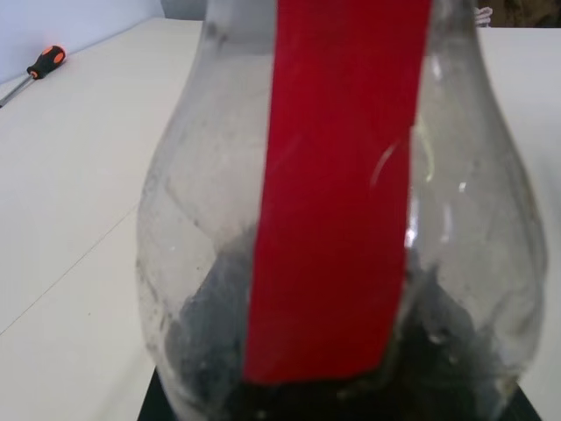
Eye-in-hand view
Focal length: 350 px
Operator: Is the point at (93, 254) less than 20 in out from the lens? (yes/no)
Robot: Yes.
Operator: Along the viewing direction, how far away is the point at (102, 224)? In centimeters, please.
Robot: 28.2 cm.
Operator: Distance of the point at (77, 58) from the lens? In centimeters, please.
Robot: 63.5 cm.
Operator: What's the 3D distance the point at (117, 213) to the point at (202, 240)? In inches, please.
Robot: 5.2 in.
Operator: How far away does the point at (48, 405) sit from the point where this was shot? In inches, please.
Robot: 7.2 in.
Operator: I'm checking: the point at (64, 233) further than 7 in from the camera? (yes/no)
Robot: Yes.
